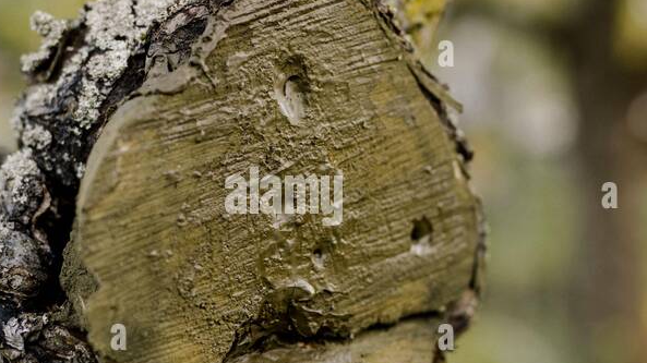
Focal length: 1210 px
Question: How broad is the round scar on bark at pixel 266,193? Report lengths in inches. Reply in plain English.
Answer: Measured across, the round scar on bark at pixel 266,193 comes to 5.2 inches.

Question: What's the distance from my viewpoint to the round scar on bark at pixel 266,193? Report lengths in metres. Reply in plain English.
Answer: In camera coordinates, the round scar on bark at pixel 266,193 has a depth of 0.369 metres.

